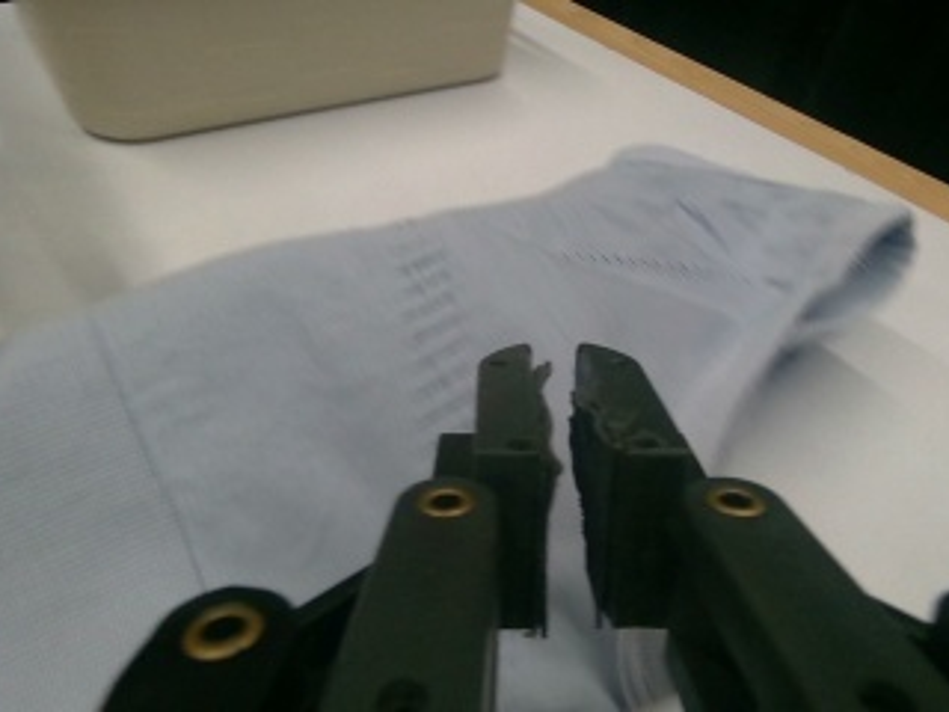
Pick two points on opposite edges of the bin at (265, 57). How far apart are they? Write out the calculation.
Actual span ≈ 23.8 cm
Edges: (48, 71), (499, 71)
Apparent span = 499 − 48 = 451 px
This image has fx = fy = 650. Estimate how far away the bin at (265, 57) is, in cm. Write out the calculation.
Depth = focal length × actual span / apparent span = 650 × 23.8 / 451 = 34.3 cm
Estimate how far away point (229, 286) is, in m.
0.209
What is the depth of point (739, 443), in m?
0.215
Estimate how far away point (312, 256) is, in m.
0.223
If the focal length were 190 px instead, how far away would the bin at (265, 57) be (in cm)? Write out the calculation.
Depth = focal length × actual span / apparent span = 190 × 23.8 / 451 = 10.0 cm
